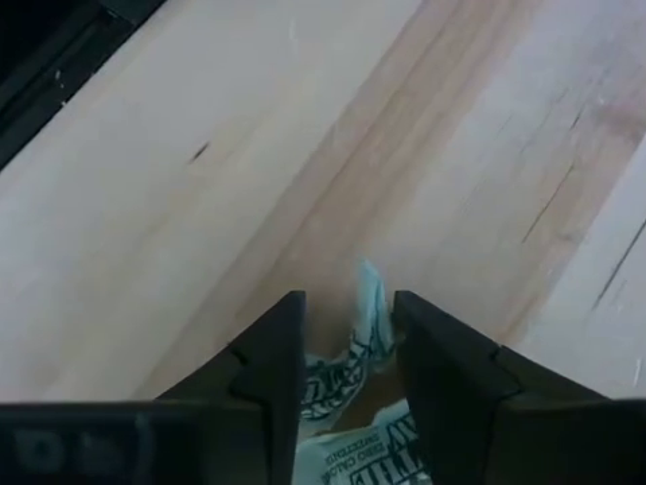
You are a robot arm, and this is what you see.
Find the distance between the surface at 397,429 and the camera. 10 centimetres
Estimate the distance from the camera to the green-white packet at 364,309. 11 centimetres
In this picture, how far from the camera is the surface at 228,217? 12 centimetres
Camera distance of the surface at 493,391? 6 centimetres
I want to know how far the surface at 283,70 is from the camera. 13 centimetres
